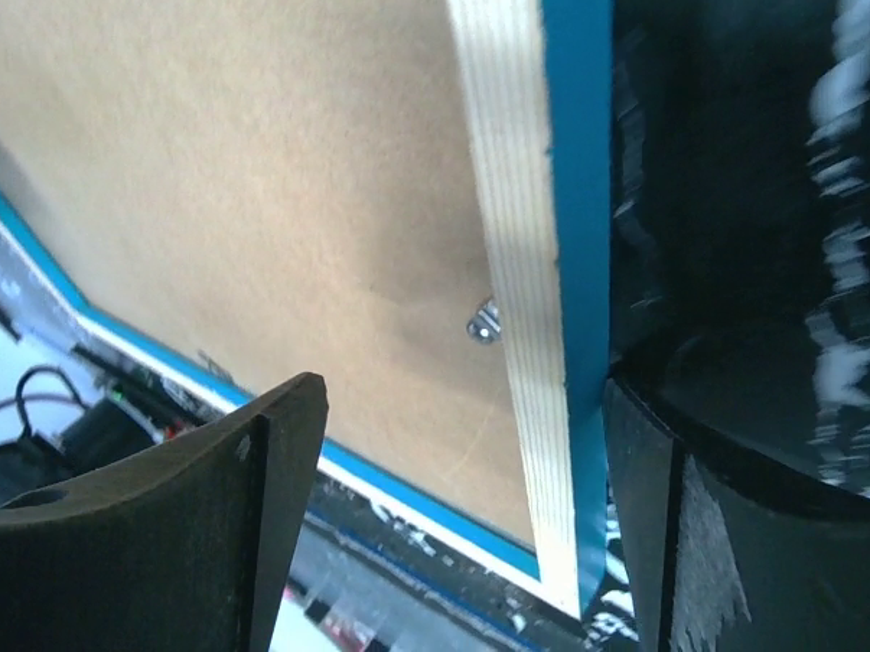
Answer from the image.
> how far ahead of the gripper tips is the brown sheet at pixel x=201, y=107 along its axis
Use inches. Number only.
2.6
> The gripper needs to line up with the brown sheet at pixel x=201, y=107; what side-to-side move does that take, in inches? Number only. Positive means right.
-2.7
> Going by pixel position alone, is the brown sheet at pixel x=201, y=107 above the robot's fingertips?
yes
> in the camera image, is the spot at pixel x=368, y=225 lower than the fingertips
no
